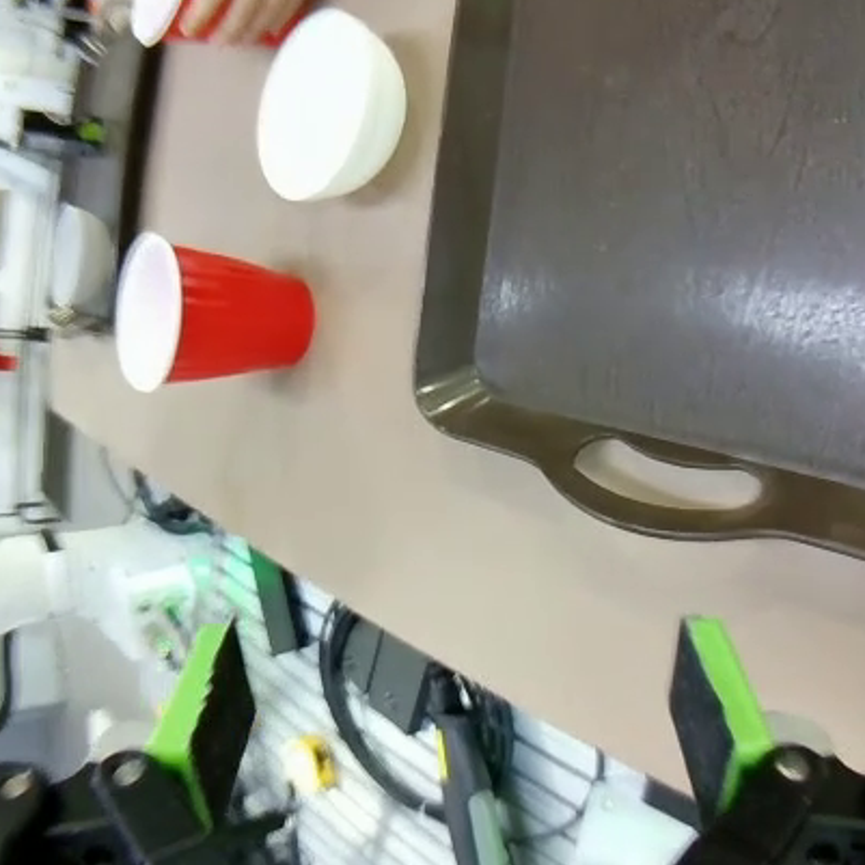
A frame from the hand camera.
Measured across, the red cup at pixel 201,313 comes to 7.9 centimeters.
